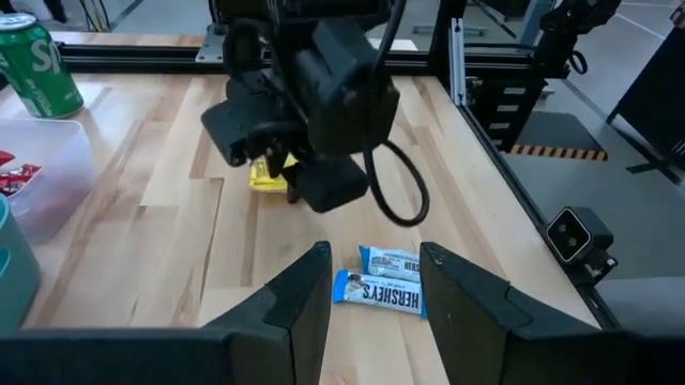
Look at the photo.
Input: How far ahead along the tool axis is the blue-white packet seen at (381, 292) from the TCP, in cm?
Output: Around 17.1 centimeters to go.
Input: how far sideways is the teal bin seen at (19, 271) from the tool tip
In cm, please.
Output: 27.3 centimeters to the left, roughly.
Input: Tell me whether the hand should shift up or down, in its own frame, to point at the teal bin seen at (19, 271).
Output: In the tool frame, pointing straight at the teal bin seen at (19, 271) requires the gripper to move down.
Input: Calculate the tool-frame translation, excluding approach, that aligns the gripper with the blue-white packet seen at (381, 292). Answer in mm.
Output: The gripper should go 22 millimeters to the right and 136 millimeters down.
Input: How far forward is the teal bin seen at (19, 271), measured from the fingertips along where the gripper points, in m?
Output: 0.141 meters forward.
